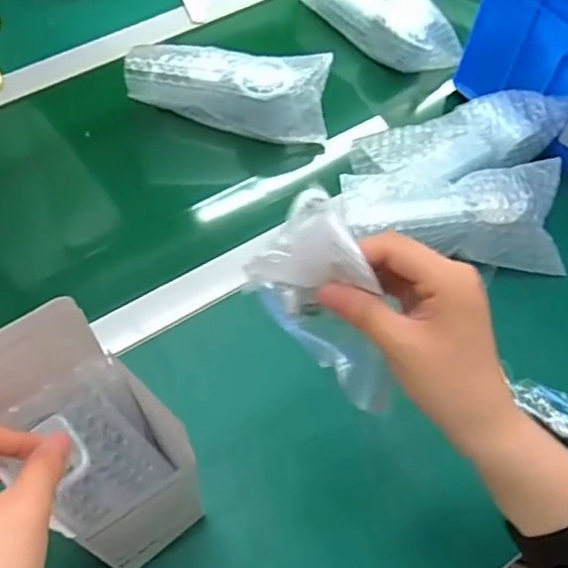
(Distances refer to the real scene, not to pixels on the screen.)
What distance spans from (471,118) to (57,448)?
1.581 ft

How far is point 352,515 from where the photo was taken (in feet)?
1.48

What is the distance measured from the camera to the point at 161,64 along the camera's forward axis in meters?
0.57

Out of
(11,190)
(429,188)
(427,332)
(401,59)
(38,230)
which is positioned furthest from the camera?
(38,230)

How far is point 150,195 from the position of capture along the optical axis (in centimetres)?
97.3

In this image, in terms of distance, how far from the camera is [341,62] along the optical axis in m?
0.75

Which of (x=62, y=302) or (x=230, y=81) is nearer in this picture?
(x=62, y=302)

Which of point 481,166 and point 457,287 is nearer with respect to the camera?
point 457,287

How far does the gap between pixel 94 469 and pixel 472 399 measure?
196 millimetres

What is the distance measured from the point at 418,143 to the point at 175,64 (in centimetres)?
24.5

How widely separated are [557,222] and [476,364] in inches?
16.59

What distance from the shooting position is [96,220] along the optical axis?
3.163 feet

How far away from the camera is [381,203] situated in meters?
0.52

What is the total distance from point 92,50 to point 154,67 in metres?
0.17

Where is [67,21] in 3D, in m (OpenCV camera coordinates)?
(-0.276, -0.333, 0.741)

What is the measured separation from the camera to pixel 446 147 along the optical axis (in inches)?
22.30

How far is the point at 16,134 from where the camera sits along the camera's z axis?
0.75 meters

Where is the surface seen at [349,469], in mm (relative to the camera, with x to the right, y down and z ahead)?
(49, 141, 459)

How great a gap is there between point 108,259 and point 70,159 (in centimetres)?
18.2

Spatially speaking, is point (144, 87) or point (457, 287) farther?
point (144, 87)

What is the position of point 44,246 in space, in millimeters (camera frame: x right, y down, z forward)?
(-373, -58, 904)

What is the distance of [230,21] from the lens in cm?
74.8

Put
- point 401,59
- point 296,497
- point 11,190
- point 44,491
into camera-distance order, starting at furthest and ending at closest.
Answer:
point 11,190
point 401,59
point 296,497
point 44,491
